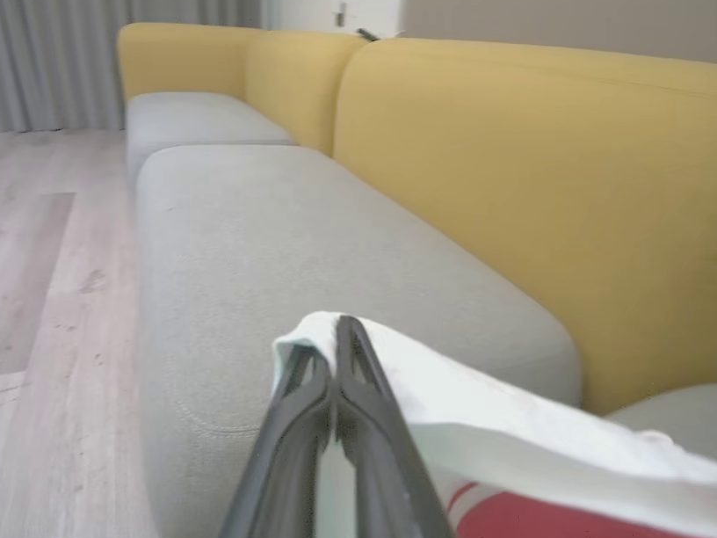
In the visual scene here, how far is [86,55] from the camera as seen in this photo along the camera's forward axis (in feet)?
8.516

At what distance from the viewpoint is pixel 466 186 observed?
0.843 metres

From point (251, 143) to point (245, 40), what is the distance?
1.172 metres

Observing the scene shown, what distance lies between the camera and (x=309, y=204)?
85.9cm

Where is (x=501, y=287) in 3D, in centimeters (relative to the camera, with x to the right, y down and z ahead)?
(22.1, 2.9, 68.2)

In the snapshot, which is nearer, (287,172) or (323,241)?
(323,241)

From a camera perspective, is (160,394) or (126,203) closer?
(160,394)

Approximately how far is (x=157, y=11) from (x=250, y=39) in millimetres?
950

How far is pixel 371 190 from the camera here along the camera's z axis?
1.038m

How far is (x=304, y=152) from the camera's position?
4.243 ft

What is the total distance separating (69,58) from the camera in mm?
2563

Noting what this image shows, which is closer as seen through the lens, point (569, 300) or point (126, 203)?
point (569, 300)

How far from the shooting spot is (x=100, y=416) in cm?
77.0

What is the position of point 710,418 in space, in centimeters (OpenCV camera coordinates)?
(36.1, 15.4, 44.1)

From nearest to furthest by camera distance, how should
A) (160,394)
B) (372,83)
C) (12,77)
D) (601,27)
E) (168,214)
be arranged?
1. (160,394)
2. (168,214)
3. (601,27)
4. (372,83)
5. (12,77)

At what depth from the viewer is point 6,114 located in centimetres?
252.4

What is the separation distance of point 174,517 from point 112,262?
108.3 centimetres

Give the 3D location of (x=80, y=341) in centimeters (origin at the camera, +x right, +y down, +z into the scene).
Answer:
(-64.7, 16.8, 94.6)

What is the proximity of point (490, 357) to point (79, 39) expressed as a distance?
123.39 inches

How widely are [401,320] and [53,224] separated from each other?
58.88 inches

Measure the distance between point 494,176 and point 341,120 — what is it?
68.2 cm

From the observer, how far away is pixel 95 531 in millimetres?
583

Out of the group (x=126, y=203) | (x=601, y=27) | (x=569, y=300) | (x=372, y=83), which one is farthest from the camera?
(x=126, y=203)
